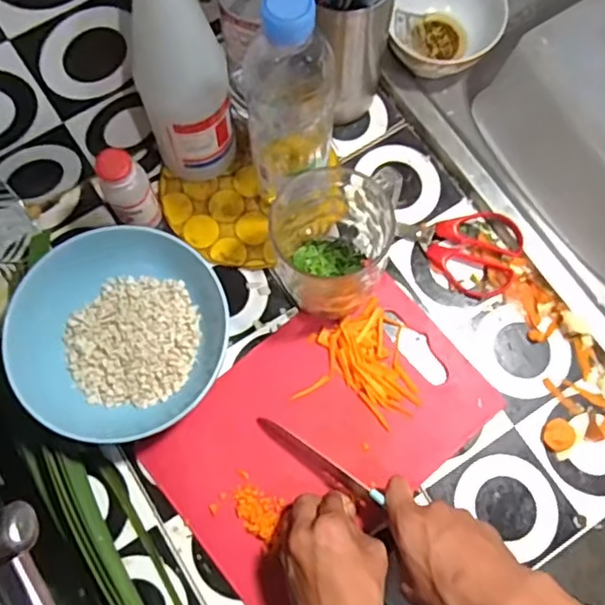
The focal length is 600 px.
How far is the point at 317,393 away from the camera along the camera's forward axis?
0.527 m

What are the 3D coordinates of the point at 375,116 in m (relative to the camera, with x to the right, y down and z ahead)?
(0.074, -0.187, 0.605)

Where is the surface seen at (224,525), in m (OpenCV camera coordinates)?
(-0.064, 0.185, 0.500)

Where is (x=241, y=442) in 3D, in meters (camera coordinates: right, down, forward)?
(-0.053, 0.120, 0.518)

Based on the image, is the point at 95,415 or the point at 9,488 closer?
the point at 9,488

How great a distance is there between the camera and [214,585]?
19.38 inches

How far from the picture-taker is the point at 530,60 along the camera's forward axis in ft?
1.895

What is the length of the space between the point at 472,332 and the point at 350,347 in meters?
0.116

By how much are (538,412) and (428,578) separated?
0.641ft

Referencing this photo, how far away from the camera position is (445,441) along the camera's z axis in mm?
524

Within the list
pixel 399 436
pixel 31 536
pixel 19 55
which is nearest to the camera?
pixel 31 536

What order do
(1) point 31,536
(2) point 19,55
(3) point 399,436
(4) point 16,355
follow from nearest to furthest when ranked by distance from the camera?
(1) point 31,536, (2) point 19,55, (4) point 16,355, (3) point 399,436

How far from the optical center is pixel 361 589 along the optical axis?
0.418 m

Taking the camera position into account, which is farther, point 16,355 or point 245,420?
point 245,420

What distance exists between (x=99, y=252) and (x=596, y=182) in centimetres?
46.9

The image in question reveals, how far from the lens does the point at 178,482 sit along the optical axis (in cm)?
51.1

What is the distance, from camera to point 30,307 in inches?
19.00

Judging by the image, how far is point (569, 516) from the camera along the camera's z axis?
50.7 cm

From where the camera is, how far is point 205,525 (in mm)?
500

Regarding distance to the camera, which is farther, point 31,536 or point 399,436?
point 399,436

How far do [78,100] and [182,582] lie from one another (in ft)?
1.324

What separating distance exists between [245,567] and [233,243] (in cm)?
28.2

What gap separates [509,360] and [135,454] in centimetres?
34.1
